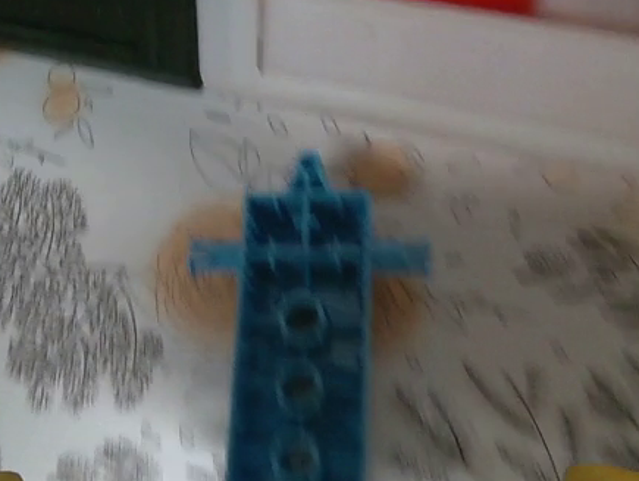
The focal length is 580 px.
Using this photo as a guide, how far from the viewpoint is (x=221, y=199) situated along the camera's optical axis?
17.0 cm

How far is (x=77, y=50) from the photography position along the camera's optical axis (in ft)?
0.479

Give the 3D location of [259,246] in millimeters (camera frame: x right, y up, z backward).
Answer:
(-15, -2, -140)

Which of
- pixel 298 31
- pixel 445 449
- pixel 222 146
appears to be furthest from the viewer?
pixel 222 146

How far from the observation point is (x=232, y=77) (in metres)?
0.134

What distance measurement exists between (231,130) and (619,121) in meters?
0.103

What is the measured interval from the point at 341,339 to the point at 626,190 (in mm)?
90

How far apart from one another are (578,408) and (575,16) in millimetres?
108

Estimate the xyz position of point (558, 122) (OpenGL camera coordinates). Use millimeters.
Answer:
(49, 24, -123)

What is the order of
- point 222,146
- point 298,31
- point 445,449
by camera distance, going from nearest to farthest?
point 298,31 → point 445,449 → point 222,146

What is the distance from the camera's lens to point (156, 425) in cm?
15.6

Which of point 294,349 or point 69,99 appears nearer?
point 294,349

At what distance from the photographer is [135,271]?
0.548 feet

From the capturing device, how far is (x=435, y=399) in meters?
0.151

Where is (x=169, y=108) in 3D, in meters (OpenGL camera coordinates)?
(-0.047, 0.041, -0.178)

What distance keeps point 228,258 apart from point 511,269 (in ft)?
0.249

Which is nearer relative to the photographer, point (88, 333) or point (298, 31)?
point (298, 31)

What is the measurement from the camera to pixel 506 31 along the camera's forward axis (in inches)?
4.69

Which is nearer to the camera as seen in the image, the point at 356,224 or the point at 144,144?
the point at 356,224

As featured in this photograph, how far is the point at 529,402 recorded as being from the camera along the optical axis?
149 mm

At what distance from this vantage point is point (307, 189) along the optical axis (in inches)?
5.73

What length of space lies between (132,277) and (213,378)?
3.9 centimetres

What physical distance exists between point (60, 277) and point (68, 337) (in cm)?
1.9
